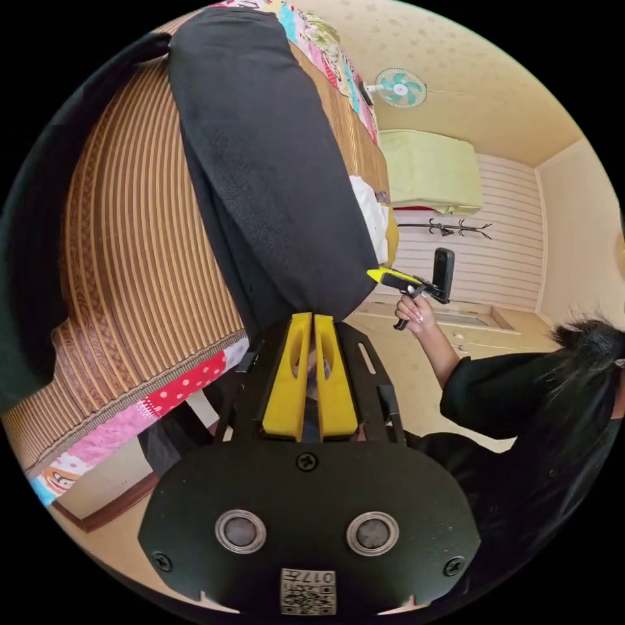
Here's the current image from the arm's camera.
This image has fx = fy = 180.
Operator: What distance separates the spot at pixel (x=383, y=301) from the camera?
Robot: 2.89 metres
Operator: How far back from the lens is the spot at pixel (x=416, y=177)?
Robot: 1.52 metres
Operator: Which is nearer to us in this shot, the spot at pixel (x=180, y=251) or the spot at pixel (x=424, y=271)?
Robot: The spot at pixel (x=180, y=251)
